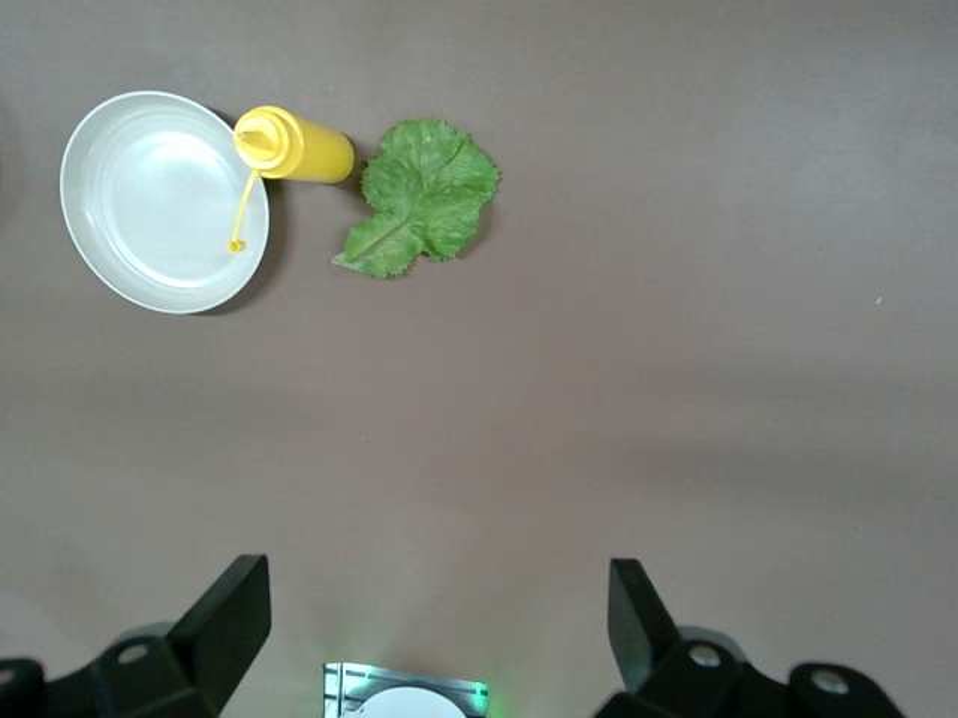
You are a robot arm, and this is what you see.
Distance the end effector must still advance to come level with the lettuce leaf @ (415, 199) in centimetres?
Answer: roughly 37.8 centimeters
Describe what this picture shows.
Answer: A white round dish, a yellow squeeze bottle and a green leaf lie on a plain greyish-brown surface, with black gripper parts at the bottom edge.
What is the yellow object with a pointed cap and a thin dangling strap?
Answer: It is a yellow squeeze bottle, like one used for mustard.
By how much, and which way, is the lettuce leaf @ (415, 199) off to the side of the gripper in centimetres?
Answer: left: 4.6 centimeters
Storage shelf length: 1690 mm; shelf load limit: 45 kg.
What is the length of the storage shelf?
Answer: 1690 mm
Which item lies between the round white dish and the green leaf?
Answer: The yellow bottle
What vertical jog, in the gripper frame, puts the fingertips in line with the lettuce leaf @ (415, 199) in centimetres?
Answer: up: 16.3 centimeters
